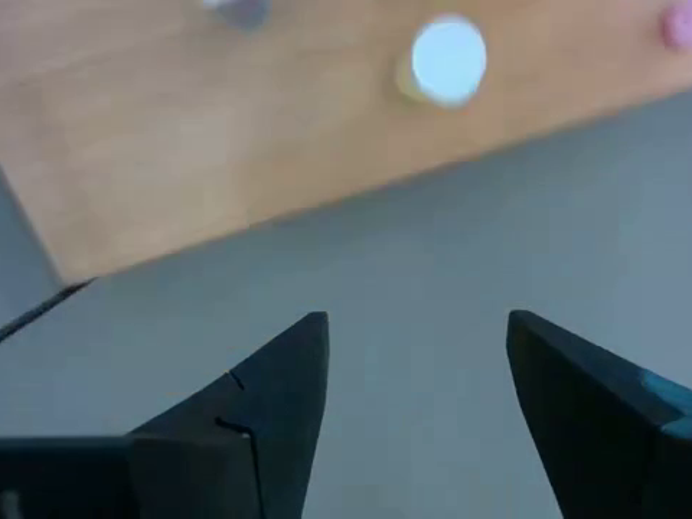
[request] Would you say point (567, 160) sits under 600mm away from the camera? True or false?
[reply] True
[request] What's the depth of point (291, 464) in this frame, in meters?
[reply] Close to 0.075m.
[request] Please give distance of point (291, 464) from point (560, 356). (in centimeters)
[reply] Roughly 5.0cm.
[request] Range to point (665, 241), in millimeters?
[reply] The camera is 294mm from point (665, 241).
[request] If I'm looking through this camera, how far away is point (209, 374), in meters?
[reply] 0.299m or so.
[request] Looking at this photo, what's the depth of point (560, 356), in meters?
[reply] Approximately 0.082m.
